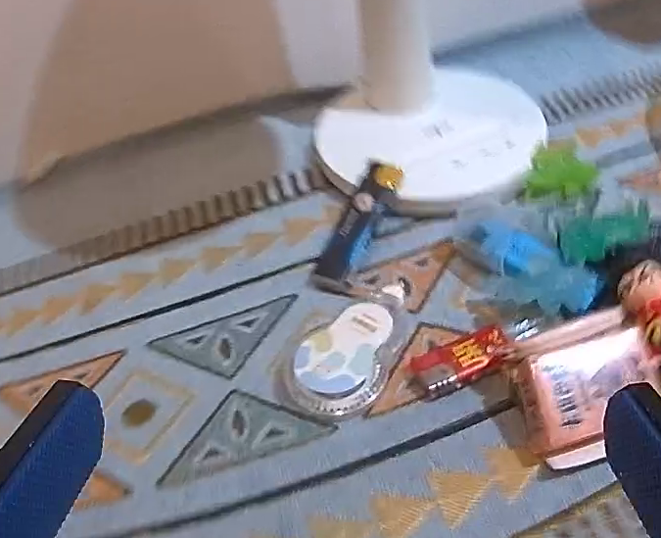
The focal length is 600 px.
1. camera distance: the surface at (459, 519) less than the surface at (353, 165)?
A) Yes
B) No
A
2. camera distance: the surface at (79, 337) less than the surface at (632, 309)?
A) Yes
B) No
B
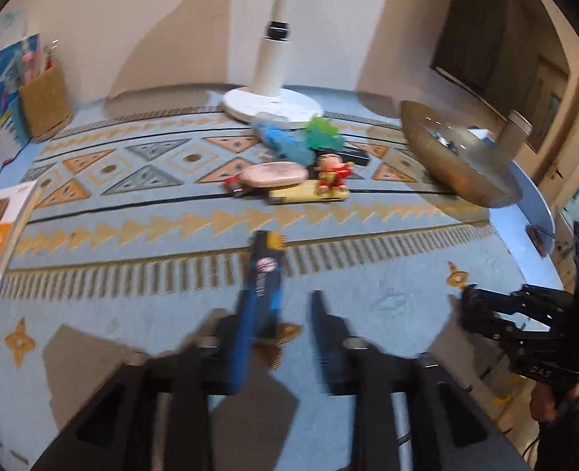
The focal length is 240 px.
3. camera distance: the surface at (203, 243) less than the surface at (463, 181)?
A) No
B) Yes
B
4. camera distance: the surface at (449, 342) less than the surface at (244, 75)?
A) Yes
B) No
A
